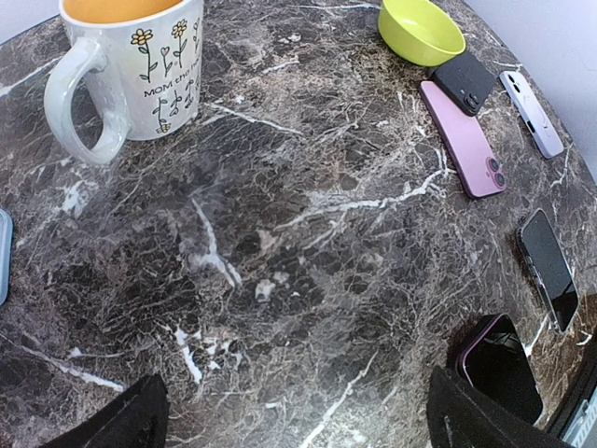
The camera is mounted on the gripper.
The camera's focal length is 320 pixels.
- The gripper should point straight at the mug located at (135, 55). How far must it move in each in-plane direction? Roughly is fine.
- left 9 cm; up 11 cm
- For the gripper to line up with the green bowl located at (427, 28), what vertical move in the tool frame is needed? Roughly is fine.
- up 18 cm
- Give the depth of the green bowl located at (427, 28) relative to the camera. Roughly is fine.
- 34 cm
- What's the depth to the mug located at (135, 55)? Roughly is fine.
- 14 cm
